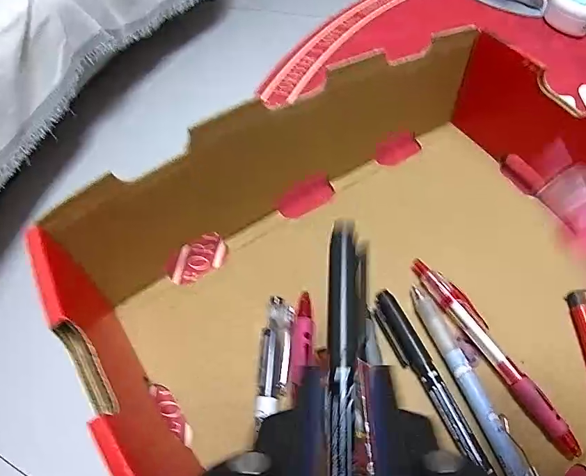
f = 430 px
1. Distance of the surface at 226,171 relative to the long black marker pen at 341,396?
The distance separating the long black marker pen at 341,396 and the surface at 226,171 is roughly 14.2 cm.
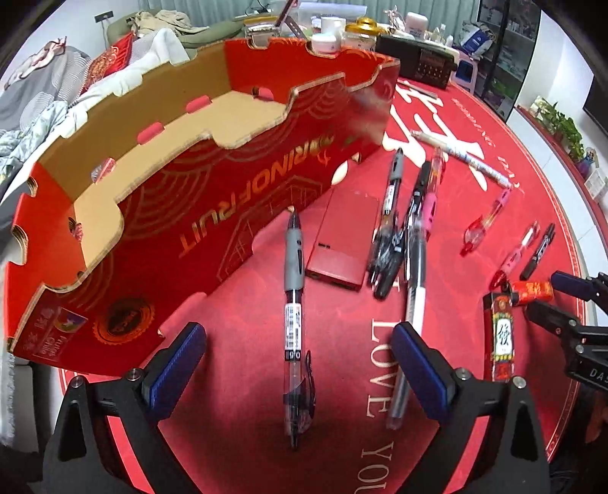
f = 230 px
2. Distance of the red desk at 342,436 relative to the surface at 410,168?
The distance separating the surface at 410,168 and the red desk at 342,436 is roughly 21.0 cm.
